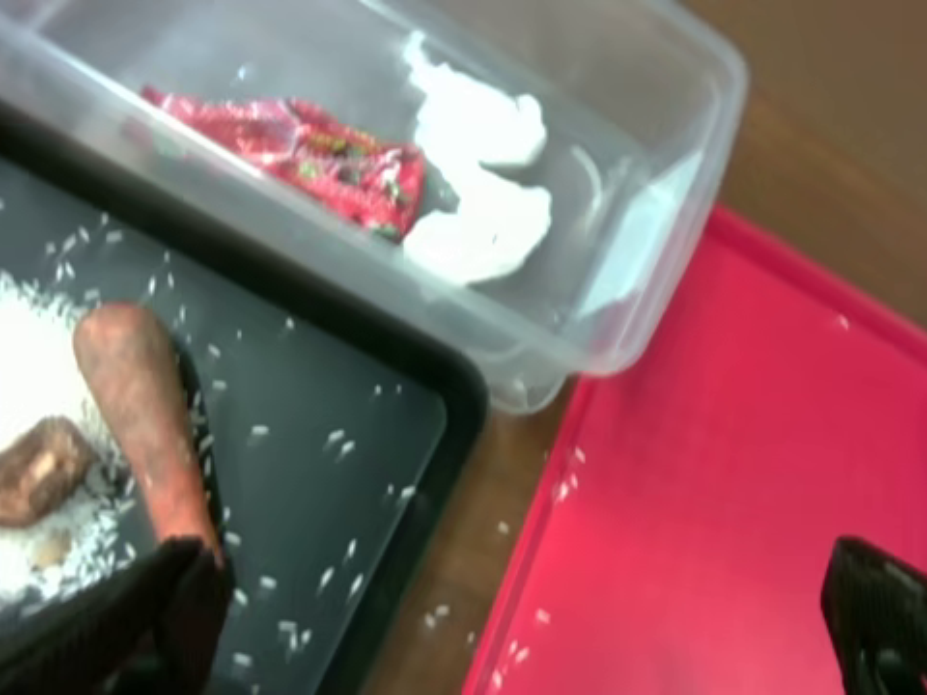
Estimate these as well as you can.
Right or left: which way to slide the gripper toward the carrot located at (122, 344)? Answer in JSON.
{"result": "left"}
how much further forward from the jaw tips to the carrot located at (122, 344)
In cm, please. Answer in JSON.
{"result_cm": 14.5}
